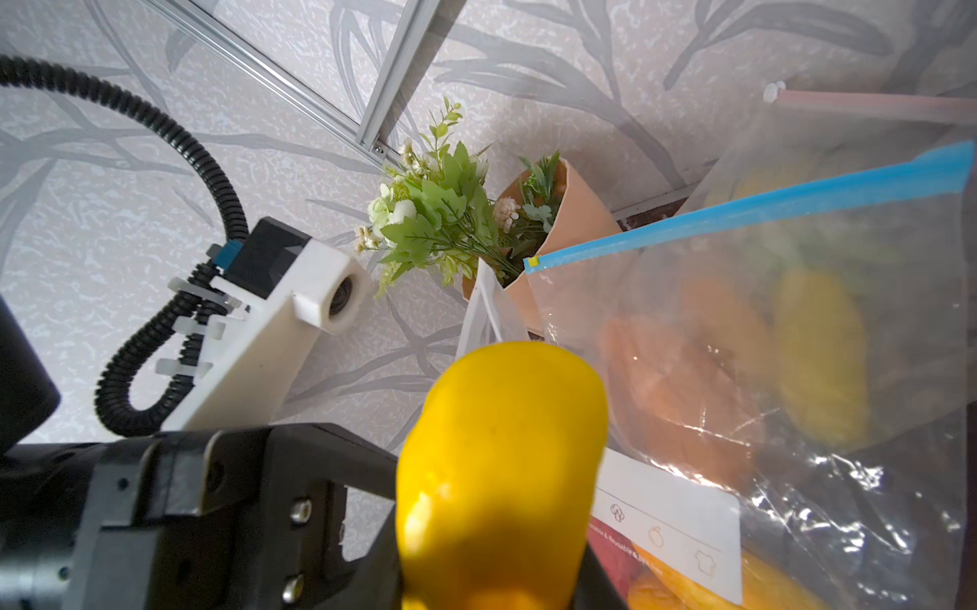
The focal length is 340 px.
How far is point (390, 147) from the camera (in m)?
0.672
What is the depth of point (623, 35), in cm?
35.8
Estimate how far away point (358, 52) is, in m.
0.504
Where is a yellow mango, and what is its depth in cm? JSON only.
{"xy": [480, 446], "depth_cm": 6.7}
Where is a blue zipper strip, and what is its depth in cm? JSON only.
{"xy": [877, 185], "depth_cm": 11.9}
